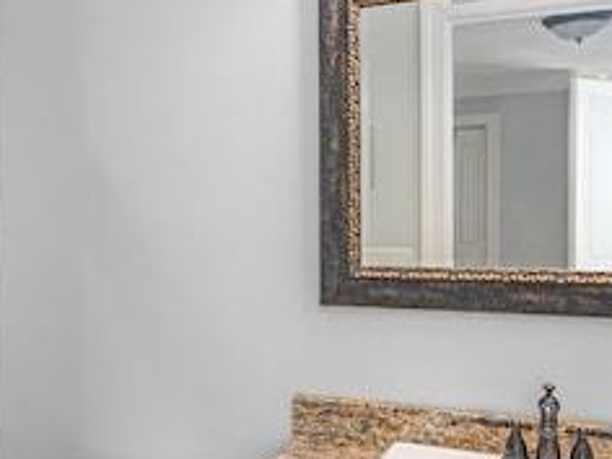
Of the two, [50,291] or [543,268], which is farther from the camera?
[50,291]

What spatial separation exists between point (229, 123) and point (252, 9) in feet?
0.86

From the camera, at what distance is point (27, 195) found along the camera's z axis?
1.98m

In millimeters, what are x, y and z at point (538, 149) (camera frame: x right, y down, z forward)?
(432, -155, 1654)

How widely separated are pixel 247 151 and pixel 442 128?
0.42 m

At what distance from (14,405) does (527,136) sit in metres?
1.39

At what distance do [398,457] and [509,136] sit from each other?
2.18 feet

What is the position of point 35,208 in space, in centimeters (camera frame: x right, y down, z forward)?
(-71, -5, 198)

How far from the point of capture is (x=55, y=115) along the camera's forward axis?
196 cm

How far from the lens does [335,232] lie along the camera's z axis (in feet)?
5.71

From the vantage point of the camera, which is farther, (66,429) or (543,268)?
(66,429)

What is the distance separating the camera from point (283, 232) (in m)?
1.79

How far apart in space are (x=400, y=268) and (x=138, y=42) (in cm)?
82

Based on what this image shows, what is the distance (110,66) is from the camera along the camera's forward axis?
1917 millimetres

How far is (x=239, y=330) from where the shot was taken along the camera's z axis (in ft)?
5.97

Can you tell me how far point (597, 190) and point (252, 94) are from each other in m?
0.72

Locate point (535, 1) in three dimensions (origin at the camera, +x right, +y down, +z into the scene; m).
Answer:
(0.42, -0.44, 1.65)

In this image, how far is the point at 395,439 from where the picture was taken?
5.58 ft

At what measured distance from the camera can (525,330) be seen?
166cm

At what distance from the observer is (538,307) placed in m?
1.64
